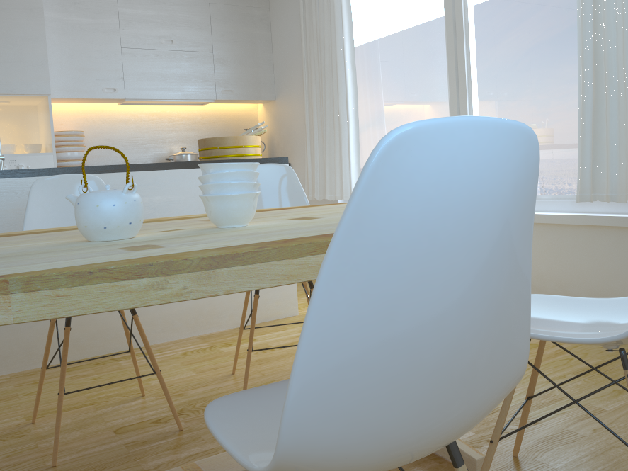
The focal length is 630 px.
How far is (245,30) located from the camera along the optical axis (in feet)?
18.6

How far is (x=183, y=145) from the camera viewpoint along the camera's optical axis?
5.83 meters

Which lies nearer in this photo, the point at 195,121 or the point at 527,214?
the point at 527,214

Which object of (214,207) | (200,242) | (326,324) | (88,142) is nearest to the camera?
(326,324)

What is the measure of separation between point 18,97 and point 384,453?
466cm

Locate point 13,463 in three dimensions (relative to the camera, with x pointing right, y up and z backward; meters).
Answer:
(-0.94, -0.71, -2.01)

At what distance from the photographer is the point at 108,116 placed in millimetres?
5465

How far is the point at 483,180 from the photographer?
733mm

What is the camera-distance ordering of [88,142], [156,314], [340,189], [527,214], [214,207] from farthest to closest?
[88,142] → [340,189] → [156,314] → [214,207] → [527,214]

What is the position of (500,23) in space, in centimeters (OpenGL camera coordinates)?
(110, 125, -363)

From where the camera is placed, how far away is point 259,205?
2744 millimetres

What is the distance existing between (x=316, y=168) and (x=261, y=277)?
13.7 feet

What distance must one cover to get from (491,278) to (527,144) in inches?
6.8

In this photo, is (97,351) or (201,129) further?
(201,129)

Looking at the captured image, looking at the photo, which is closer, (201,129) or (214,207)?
(214,207)

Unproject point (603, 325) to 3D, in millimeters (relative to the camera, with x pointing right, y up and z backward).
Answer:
(681, -211, -1471)

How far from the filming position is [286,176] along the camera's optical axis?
9.11ft

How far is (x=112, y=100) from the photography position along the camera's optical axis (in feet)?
17.1

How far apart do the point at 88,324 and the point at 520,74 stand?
8.91 feet

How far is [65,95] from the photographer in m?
4.91

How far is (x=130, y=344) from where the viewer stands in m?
2.40

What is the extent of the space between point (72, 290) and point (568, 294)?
2976 millimetres

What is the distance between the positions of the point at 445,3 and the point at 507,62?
64cm
